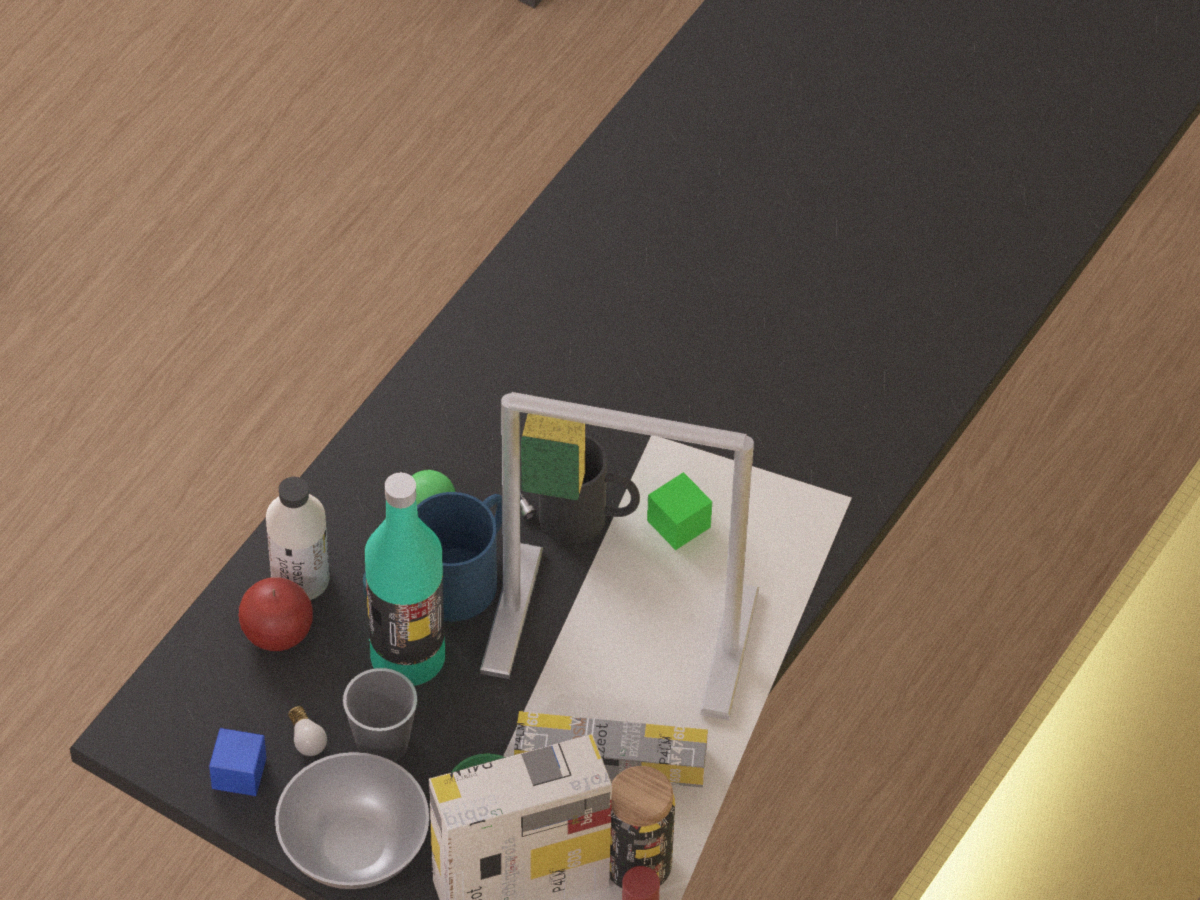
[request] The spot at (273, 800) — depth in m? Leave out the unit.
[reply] 4.23
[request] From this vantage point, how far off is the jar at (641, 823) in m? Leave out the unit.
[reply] 4.06
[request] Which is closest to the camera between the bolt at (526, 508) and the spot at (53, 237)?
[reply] bolt at (526, 508)
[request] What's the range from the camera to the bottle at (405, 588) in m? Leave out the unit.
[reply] 4.16
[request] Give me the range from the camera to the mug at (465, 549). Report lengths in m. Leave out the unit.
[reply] 4.40
